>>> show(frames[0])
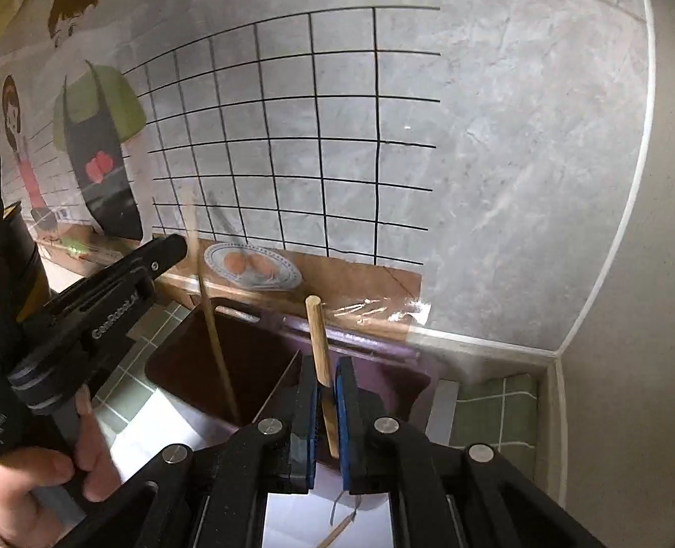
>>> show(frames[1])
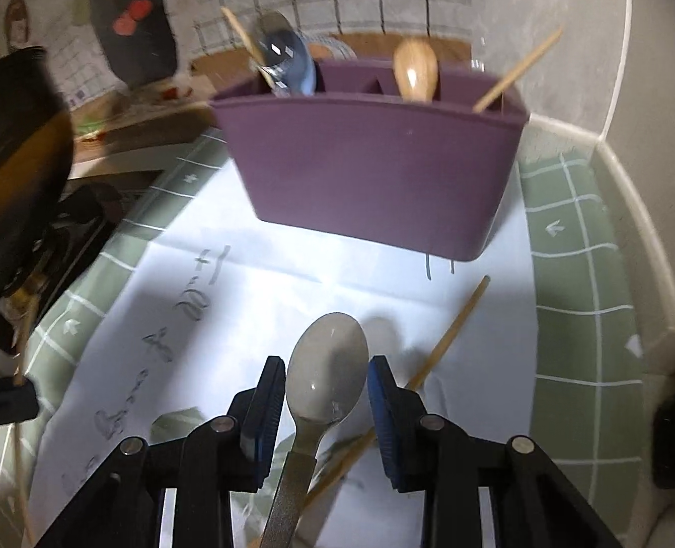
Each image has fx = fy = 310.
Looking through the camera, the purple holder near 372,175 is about 16.8 cm away.
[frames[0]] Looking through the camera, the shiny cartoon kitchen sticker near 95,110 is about 23.4 cm away.
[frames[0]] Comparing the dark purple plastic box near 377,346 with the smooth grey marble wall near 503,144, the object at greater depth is the dark purple plastic box.
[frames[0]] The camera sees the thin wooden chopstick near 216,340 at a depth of 22.5 cm.
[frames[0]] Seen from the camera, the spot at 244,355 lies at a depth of 22.9 cm.
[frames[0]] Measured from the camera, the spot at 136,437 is 22.8 cm away.
